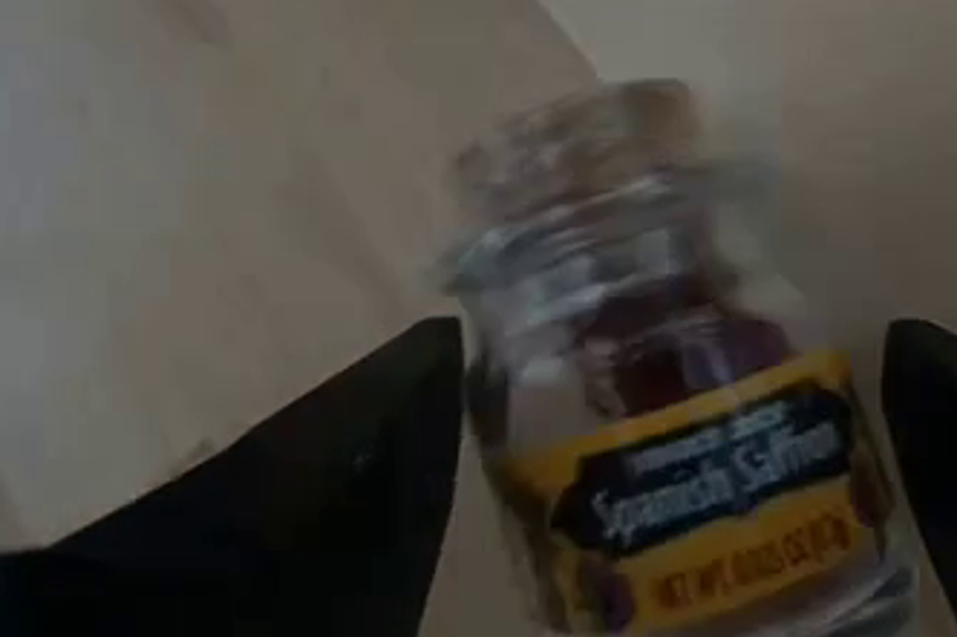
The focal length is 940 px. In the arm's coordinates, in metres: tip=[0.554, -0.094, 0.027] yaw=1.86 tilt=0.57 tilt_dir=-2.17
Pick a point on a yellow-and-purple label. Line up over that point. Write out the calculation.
Yellow-and-purple label: at (667, 439)
Spot straight below the gripper: (690, 365)
Error right in the picture ≈ 0.006 m, after correcting for the viewing angle (in raw pixels, the point is left of the landing spot)
Error up in the picture ≈ -0.005 m
Picture right, in the arm's axes = (cos(yaw), sin(yaw)) = (cos(1.86), sin(1.86)) = (-0.285, 0.958)
Picture up, in the arm's axes = (-sin(yaw), cos(yaw)) = (-0.958, -0.285)
Move = error right × picture right + error up × picture up = 0.006 × (-0.285, 0.958) + (-0.005) × (-0.958, -0.285) = (0.003, 0.007) m
New position = tip + move = (0.554, -0.094) + (0.003, 0.007) = (0.557, -0.087) m
Distance to move = √(0.003² + 0.007²) = 0.008 m
Already lined up (within 0.02 m)? 0.008 < 0.02, so yes
